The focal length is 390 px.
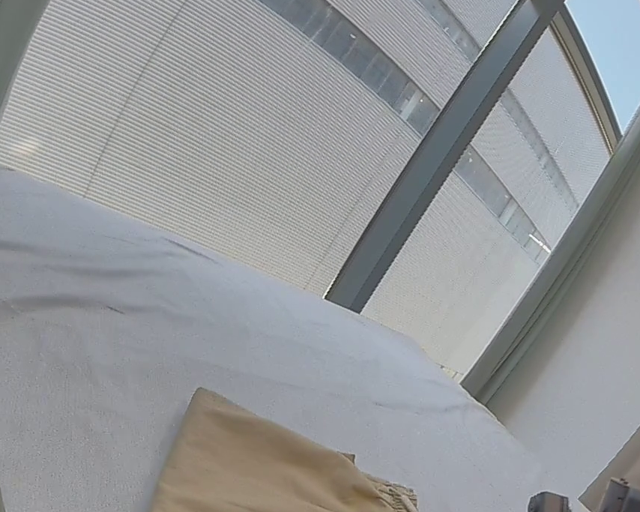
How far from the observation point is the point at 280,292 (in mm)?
1137

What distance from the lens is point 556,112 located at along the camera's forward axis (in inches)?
70.18

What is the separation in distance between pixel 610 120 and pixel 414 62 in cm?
141.7

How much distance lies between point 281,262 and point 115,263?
857mm

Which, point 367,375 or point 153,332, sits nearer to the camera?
point 153,332

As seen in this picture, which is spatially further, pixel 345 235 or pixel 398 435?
pixel 345 235

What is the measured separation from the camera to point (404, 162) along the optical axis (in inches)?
61.79

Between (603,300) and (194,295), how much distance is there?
196.7 cm

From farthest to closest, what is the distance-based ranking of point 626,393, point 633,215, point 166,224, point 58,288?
point 633,215 > point 626,393 > point 166,224 > point 58,288

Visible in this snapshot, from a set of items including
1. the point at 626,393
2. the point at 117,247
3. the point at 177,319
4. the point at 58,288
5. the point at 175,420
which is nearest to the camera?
the point at 175,420

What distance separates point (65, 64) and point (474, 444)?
1412 mm

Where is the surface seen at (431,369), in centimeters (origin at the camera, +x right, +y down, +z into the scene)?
(40.0, 39.3, 131.4)

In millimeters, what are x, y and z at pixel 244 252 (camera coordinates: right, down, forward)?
(-267, -18, 1404)

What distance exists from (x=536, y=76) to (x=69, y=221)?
1.899m

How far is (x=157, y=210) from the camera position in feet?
3.951

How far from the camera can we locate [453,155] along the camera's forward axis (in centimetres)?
146.2

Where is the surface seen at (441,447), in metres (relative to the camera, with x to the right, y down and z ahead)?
(0.236, 0.362, 0.666)

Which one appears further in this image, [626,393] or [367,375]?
[626,393]

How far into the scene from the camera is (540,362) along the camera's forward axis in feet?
5.985

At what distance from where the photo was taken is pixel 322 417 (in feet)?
1.756

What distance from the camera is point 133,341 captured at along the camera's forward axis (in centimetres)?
45.7

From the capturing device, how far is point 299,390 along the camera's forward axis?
1.903 feet

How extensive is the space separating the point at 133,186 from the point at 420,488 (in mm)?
1119
